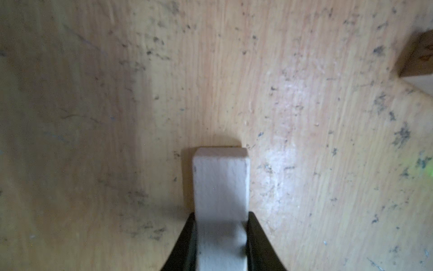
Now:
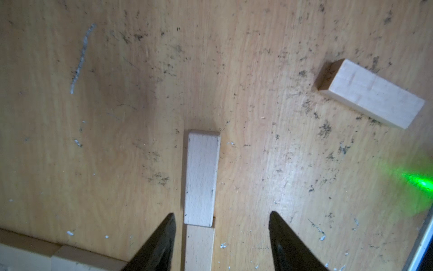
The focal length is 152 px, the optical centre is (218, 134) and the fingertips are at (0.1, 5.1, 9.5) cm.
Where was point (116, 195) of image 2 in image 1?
[78, 265]
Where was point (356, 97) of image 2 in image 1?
out of view
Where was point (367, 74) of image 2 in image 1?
out of view
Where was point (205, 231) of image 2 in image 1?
out of view
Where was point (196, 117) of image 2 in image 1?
[208, 130]
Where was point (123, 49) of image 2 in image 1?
[61, 9]
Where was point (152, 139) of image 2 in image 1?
[133, 171]
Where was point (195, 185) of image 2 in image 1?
[212, 240]
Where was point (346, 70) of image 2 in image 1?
out of view
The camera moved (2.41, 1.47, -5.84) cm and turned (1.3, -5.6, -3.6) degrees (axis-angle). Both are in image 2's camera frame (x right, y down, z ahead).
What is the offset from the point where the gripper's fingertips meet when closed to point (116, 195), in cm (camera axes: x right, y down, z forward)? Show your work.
Match in image 1: (78, 265)
Lens distortion: small
Without the rotation = (78, 265) rotated by (-1.3, 5.6, 3.6) degrees = (94, 252)
Parallax in y = 252 − 195 = 57 px
Pixels from centre = 252 − 134 = 118 px
Depth = (focal length × move down − pixels from centre × move ahead) / parallax = (152 × 1.47 − 118 × (-5.84)) / 57 = (223.44 − (-689.12)) / 57 = 912.56 / 57 = 16.0 cm
Right of the camera ≈ -10.8 cm
Down from the camera ≈ 6.1 cm
From the fingertips = (right, down, depth) − fingertips = (-10.8, 6.1, 16.0) − (0.1, 5.1, 9.5) = (-10.9, 1.0, 6.5) cm
If I closed now, would that point be between the fingertips? no
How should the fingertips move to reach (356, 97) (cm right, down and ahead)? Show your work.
Match in image 1: out of view, so can't triangulate
Depth by eye ≈ 12.2 cm
Right of the camera ≈ 11.1 cm
Down from the camera ≈ -2.8 cm
From the fingertips = (right, down, depth) − fingertips = (11.1, -2.8, 12.2) − (0.1, 5.1, 9.5) = (11.0, -7.9, 2.7) cm
If I closed now, would that point be between the fingertips? no
